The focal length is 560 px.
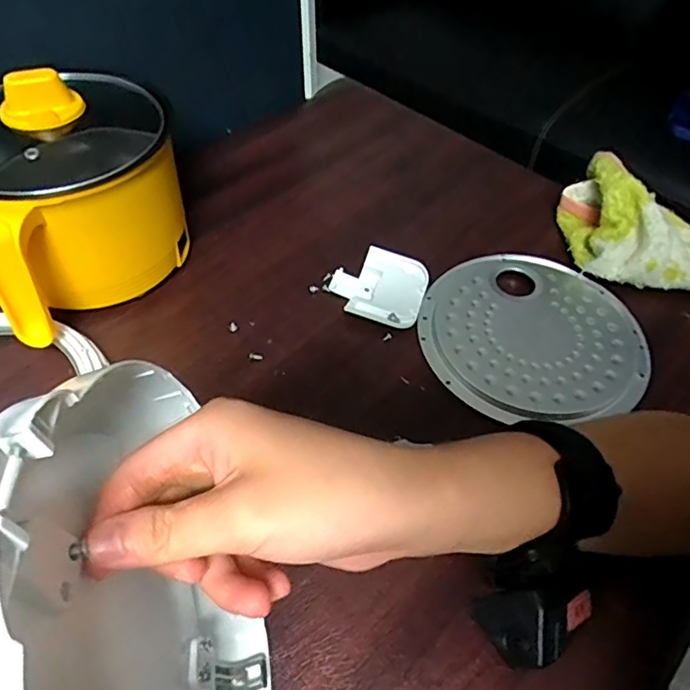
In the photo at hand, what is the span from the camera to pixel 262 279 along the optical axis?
50.2cm

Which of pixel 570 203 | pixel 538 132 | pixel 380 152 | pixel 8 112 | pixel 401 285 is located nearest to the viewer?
pixel 8 112

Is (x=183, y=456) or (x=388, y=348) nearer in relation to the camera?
(x=183, y=456)

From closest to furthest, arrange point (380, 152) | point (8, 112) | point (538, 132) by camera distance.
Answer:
point (8, 112) < point (380, 152) < point (538, 132)

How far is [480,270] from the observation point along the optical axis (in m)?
0.508

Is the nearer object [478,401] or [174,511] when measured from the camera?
[174,511]

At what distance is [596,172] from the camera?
1.709 ft

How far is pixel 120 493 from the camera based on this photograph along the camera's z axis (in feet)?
0.671

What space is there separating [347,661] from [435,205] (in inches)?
18.16

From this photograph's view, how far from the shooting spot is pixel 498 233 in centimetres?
59.8

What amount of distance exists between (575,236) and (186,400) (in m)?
0.414

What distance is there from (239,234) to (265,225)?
0.028m

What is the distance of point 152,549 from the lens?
18.8cm

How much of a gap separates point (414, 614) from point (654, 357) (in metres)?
0.295

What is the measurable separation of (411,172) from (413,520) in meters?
0.496

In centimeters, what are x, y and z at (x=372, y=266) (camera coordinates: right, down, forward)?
(2.5, -7.0, 50.1)

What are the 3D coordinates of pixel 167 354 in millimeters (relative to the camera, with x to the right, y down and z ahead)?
(-142, 8, 450)

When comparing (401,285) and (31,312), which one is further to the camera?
(401,285)

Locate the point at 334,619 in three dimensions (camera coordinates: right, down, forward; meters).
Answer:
(-0.006, 0.159, 0.326)

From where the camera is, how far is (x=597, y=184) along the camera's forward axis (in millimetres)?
518

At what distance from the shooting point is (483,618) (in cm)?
24.3

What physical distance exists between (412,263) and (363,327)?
3.18 inches

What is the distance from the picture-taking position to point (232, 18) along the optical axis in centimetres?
61.2
